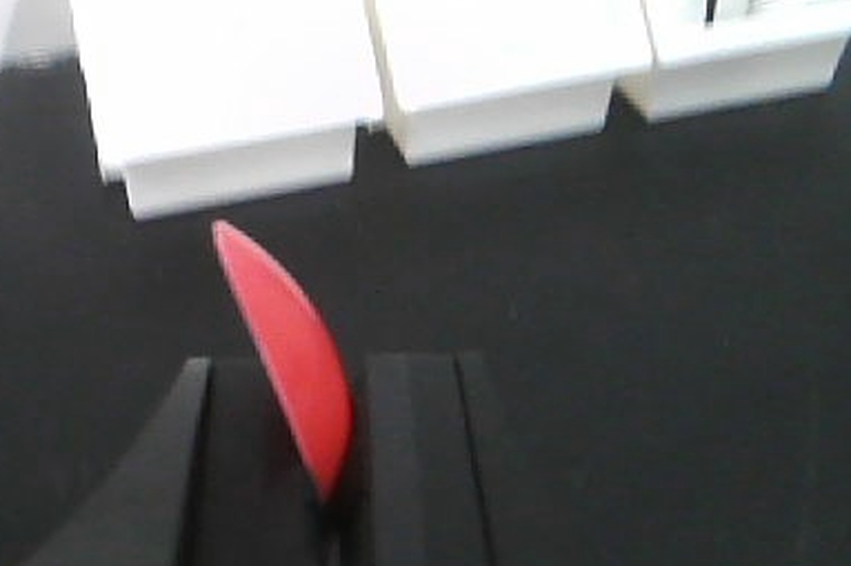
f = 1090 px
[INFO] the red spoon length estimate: 24 mm
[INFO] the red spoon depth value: 105 mm
